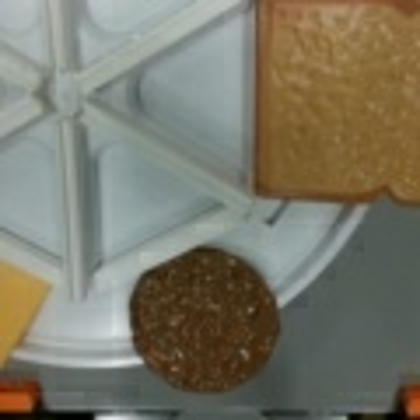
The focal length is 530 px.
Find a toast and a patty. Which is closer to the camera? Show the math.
Toast: pixel (337, 82), depth ≈ 20.3 cm
Patty: pixel (204, 320), depth ≈ 25.4 cm
Compare the depths: 20.3 < 25.4
Answer: toast
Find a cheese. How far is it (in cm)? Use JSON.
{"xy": [22, 295], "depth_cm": 25.3}
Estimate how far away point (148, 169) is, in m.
0.23
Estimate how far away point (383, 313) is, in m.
0.35
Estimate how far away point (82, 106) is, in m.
0.21
